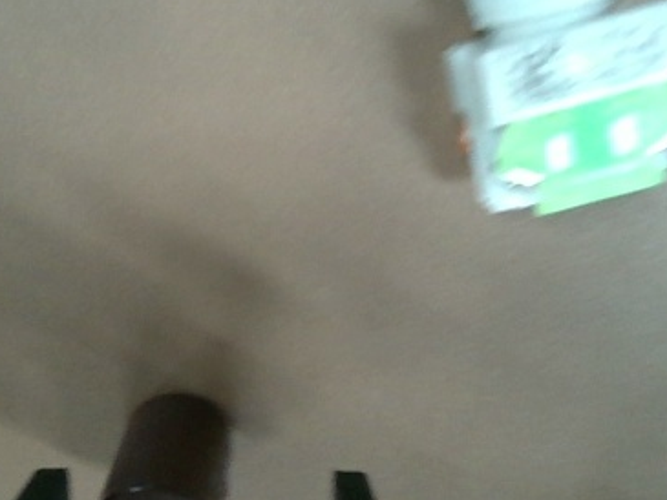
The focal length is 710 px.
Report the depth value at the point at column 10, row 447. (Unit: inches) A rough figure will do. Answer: 7 in
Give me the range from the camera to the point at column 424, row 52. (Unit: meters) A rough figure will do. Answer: 0.16 m
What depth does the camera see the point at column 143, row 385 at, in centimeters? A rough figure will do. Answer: 18 cm
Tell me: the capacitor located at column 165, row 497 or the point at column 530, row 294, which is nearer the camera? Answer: the capacitor located at column 165, row 497
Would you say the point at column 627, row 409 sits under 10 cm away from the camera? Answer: no
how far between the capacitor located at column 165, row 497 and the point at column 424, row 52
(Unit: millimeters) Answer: 114 mm
